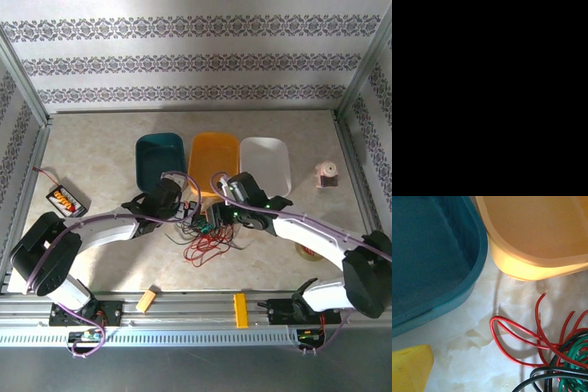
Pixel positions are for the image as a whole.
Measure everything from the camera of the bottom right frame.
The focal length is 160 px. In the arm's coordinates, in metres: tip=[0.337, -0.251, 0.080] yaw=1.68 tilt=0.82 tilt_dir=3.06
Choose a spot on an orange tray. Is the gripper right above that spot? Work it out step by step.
Orange tray: at (546, 265)
Where the gripper would land: (498, 353)
Error right in the image: about 0.025 m
Error up in the image: about 0.061 m
Image right, in the arm's axes = (cos(yaw), sin(yaw)) = (cos(1.68), sin(1.68)) = (-0.109, 0.994)
Image up, in the arm's axes = (-sin(yaw), cos(yaw)) = (-0.994, -0.109)
Move = error right * image right + error up * image up = 0.025 * (-0.109, 0.994) + 0.061 * (-0.994, -0.109) = (-0.063, 0.018) m
New position = tip + move = (0.337, -0.251) + (-0.063, 0.018) = (0.274, -0.233) m
Distance to move = sqrt((-0.063)^2 + 0.018^2) = 0.066 m
Lined up (within 0.02 m)? 0.066 >= 0.02, so no
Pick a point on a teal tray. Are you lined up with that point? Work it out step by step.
Teal tray: at (424, 249)
Where the gripper would land: (498, 353)
Error right in the image: about -0.083 m
Error up in the image: about 0.104 m
Image right, in the arm's axes = (cos(yaw), sin(yaw)) = (cos(1.68), sin(1.68)) = (-0.109, 0.994)
Image up, in the arm's axes = (-sin(yaw), cos(yaw)) = (-0.994, -0.109)
Move = error right * image right + error up * image up = -0.083 * (-0.109, 0.994) + 0.104 * (-0.994, -0.109) = (-0.094, -0.094) m
New position = tip + move = (0.337, -0.251) + (-0.094, -0.094) = (0.243, -0.345) m
Distance to move = sqrt((-0.094)^2 + (-0.094)^2) = 0.133 m
Lined up (within 0.02 m)? 0.133 >= 0.02, so no
